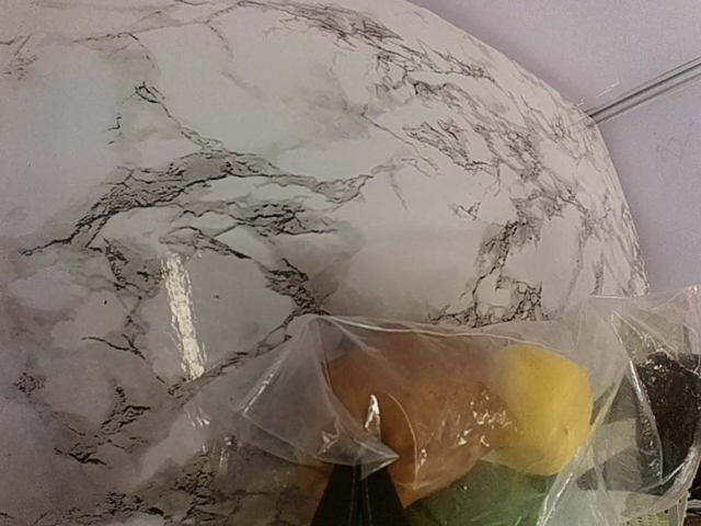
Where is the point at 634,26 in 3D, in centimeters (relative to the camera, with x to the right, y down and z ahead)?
(42.2, -37.1, 36.7)

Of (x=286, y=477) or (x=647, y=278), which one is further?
(x=647, y=278)

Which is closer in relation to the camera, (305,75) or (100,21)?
(100,21)

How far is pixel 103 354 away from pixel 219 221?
2.55 inches

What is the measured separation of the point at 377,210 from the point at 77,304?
140 mm

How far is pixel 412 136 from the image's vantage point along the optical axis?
0.715 feet

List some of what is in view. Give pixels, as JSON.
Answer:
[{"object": "brown potato", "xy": [427, 406]}]

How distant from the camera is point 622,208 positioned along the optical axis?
1.929ft

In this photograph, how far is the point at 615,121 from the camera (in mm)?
662

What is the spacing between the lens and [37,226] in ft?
0.301

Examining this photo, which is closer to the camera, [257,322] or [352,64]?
[257,322]

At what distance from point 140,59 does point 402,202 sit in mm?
150

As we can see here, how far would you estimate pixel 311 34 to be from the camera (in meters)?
0.190

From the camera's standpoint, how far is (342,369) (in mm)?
131

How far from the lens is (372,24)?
0.232 m

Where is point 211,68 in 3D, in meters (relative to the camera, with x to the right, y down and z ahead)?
(-0.068, -0.094, 0.146)

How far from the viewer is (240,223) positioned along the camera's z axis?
139 mm

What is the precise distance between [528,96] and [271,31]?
0.350 metres
